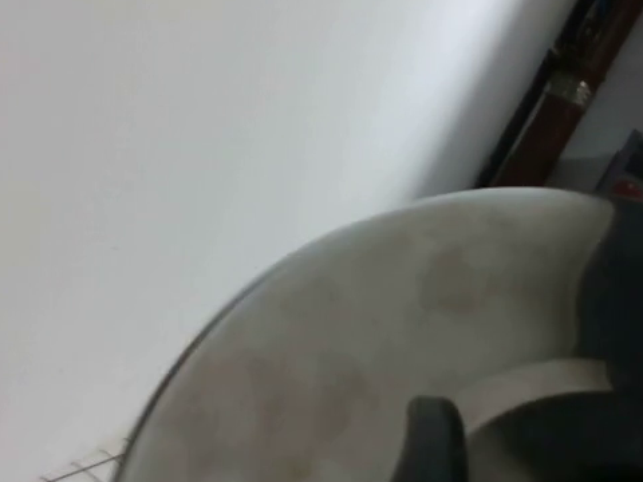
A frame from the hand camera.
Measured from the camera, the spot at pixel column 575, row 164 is 325.4 centimetres away.
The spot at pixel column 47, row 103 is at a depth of 44.6 centimetres.
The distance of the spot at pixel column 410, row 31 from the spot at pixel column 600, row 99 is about 244.9 centimetres.
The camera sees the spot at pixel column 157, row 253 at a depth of 67.5 centimetres.
